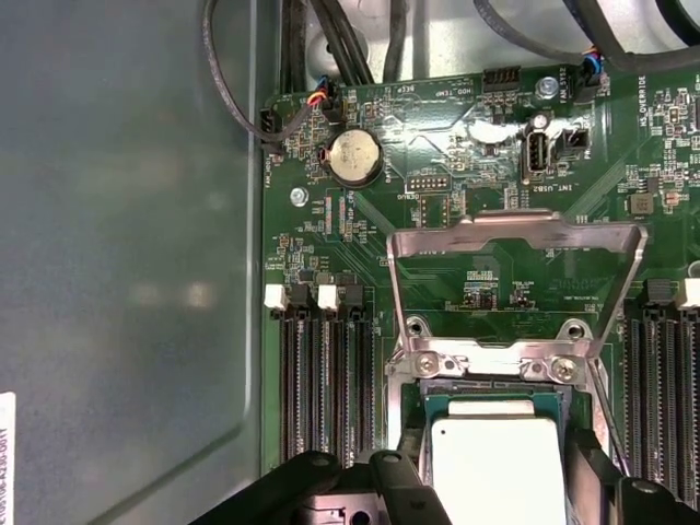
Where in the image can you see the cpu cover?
[514,231]

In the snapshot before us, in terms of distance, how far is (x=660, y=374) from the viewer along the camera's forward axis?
14.1cm

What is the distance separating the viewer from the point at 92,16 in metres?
0.10

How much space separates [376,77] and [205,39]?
0.238ft

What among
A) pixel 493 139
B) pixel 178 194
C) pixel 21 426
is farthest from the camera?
pixel 493 139

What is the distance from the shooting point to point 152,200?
121 millimetres

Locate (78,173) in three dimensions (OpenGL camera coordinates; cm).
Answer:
(-6.1, 2.2, -9.7)

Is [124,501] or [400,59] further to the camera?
[400,59]

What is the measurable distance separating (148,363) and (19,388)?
1.44 inches

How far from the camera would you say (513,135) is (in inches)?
6.16

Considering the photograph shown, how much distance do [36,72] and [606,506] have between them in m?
0.17

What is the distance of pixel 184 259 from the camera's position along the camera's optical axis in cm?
13.5

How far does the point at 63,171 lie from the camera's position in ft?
0.31

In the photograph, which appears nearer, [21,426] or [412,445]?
[21,426]

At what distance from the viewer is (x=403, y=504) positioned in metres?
0.09

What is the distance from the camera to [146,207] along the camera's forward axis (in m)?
0.12

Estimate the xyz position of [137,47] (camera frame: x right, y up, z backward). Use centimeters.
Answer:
(-5.7, 6.0, -11.6)

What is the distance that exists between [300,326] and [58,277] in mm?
91
